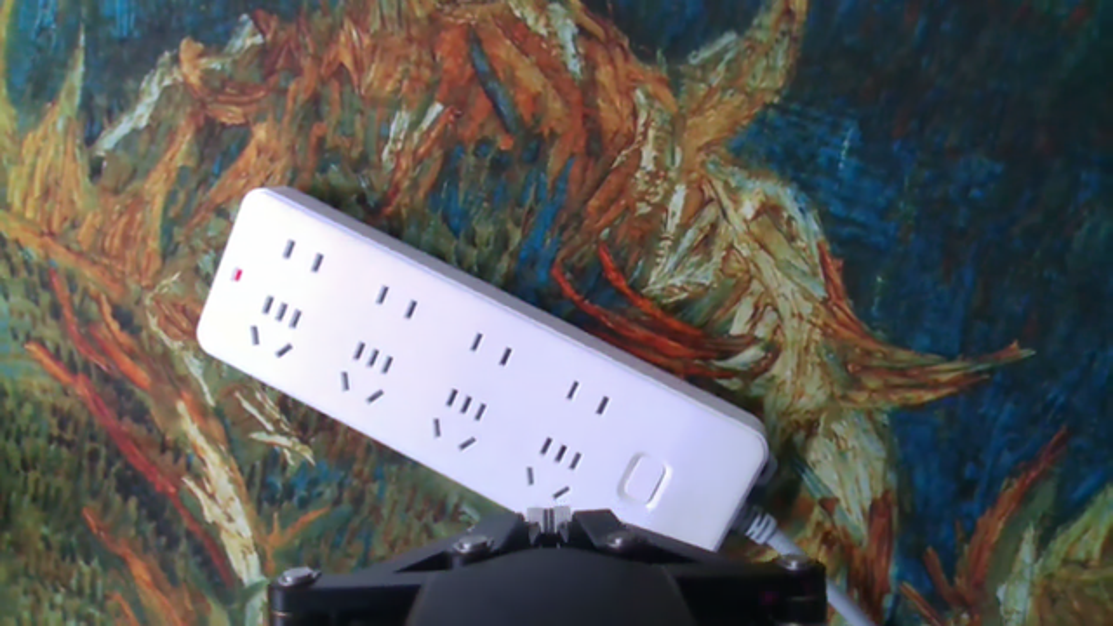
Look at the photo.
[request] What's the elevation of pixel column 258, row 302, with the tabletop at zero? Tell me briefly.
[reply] Measured up from the tabletop, pixel column 258, row 302 is at 0.038 m.
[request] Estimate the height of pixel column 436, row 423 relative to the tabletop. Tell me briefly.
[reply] Measured up from the tabletop, pixel column 436, row 423 is at 0.036 m.
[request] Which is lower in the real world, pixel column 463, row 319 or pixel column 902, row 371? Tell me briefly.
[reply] Of pixel column 463, row 319 and pixel column 902, row 371, pixel column 902, row 371 is lower.
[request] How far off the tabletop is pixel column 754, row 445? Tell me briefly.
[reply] Measured up from the tabletop, pixel column 754, row 445 is at 0.028 m.
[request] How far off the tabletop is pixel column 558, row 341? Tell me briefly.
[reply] Relative to the tabletop, the height of pixel column 558, row 341 is 0.035 m.
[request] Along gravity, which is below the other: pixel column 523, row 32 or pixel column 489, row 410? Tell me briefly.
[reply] The one that's lower is pixel column 523, row 32.
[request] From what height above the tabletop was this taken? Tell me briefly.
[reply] The lens's height over the tabletop is 0.310 m.
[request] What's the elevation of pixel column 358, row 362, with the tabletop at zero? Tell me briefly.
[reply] Pixel column 358, row 362 is 0.037 m above the tabletop.
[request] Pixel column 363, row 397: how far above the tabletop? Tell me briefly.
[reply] Measured up from the tabletop, pixel column 363, row 397 is at 0.037 m.
